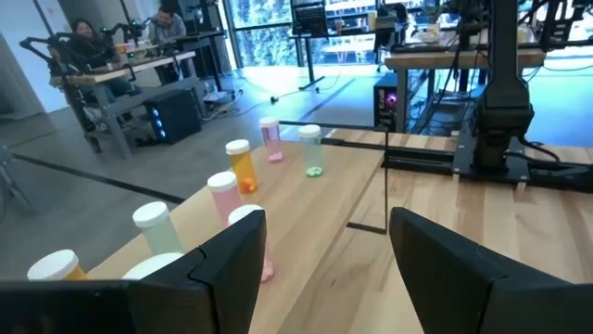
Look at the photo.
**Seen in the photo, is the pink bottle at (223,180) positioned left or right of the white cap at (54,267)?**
right

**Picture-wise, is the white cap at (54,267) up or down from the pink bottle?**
down

